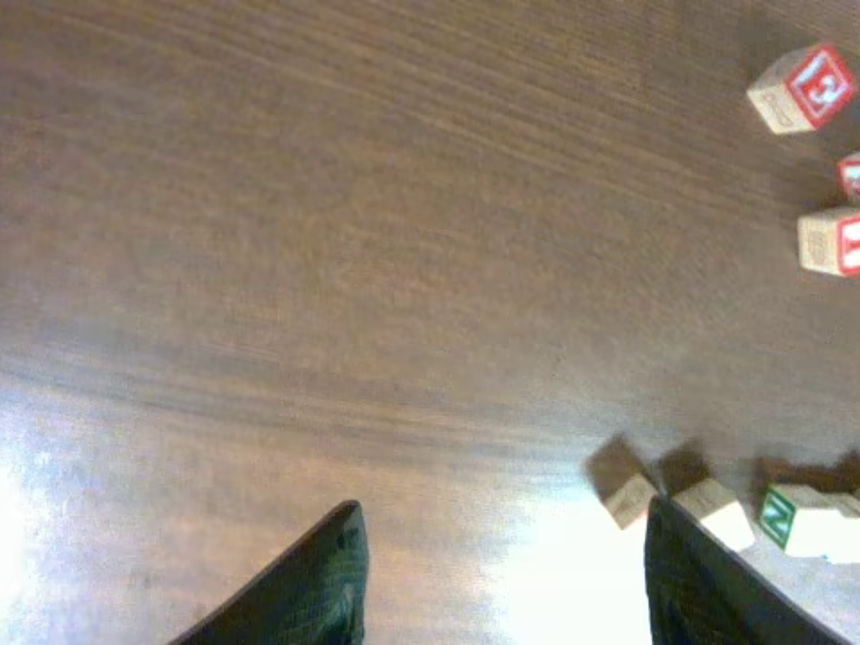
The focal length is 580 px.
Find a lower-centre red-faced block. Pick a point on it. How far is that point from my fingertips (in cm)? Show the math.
Where the fingertips would meet: at (505, 530), depth ≈ 9.5 cm
Lower-centre red-faced block: at (844, 249), depth ≈ 30.2 cm
Ahead = object depth - fingertip depth = 30.2 - 9.5 = 20.7 cm
Right of the fingertips ≈ 17.5 cm
Down from the fingertips ≈ -7.2 cm
Straight-line distance = √(ahead² + right² + down²) = √(20.7² + 17.5² + (-7.2)²) = 28.0 cm
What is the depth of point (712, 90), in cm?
30.0
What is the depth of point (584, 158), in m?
0.296
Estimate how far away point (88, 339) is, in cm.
27.1
